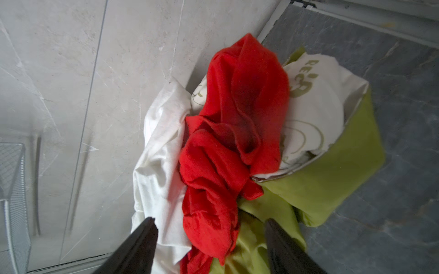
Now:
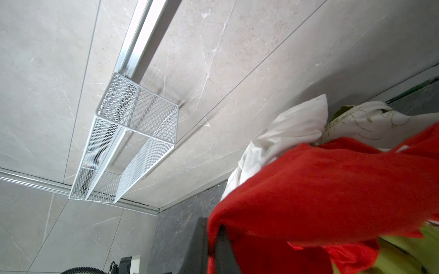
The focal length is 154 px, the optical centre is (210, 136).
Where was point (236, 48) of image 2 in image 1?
[49, 55]
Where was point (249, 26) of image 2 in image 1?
[39, 25]
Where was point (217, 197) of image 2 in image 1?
hidden
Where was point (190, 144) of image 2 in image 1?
[91, 176]
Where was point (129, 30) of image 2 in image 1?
out of view
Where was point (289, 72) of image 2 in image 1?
[137, 63]
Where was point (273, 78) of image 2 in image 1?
[126, 75]
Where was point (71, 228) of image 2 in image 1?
out of view
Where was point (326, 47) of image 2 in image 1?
[155, 27]
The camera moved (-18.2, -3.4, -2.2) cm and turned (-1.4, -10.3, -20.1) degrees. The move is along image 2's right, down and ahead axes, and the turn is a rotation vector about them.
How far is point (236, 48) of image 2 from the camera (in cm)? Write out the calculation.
In image 1: (49, 55)
Lens distortion: small, but non-square pixels can throw off triangulation
Estimated depth ~ 27.1 cm
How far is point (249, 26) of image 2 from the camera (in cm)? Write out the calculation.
In image 1: (39, 25)
Lens distortion: small, but non-square pixels can throw off triangulation
Estimated depth ~ 24.6 cm
